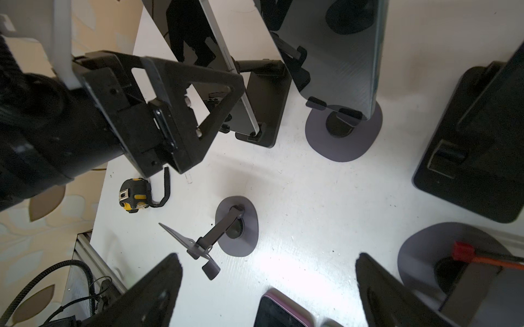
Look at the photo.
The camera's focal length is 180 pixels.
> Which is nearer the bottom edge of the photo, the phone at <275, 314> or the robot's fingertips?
the phone at <275, 314>
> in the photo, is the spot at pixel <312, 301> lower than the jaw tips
yes
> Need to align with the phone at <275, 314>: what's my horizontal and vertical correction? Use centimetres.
right: 1.0 cm, down: 17.4 cm
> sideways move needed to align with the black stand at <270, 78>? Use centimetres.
right: 0.6 cm
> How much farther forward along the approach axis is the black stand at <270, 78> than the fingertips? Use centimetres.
about 23.1 cm
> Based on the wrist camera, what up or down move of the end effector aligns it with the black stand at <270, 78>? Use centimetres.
up: 6.4 cm
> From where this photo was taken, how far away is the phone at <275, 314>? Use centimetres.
about 22.5 cm
